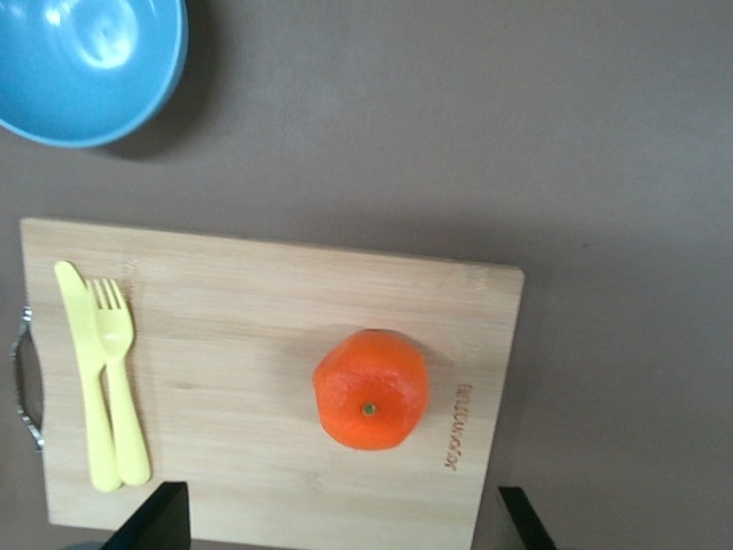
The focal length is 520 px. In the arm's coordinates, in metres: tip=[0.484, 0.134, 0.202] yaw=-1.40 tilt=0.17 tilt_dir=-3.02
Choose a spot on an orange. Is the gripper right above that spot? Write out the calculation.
Orange: at (369, 389)
Going straight down, the gripper lands at: (359, 358)
Offset right in the image ≈ 0.005 m
Offset up in the image ≈ -0.017 m
Image right, in the arm's axes = (cos(yaw), sin(yaw)) = (cos(-1.40), sin(-1.40)) = (0.170, -0.985)
Image up, in the arm's axes = (-sin(yaw), cos(yaw)) = (0.985, 0.170)
Move = offset right × image right + offset up × image up = 0.005 × (0.170, -0.985) + (-0.017) × (0.985, 0.170) = (-0.016, -0.008) m
New position = tip + move = (0.484, 0.134) + (-0.016, -0.008) = (0.468, 0.126) m
Length of the move = √((-0.016)² + (-0.008)²) = 0.018 m
Lined up (within 0.02 m)? 0.018 < 0.02, so yes
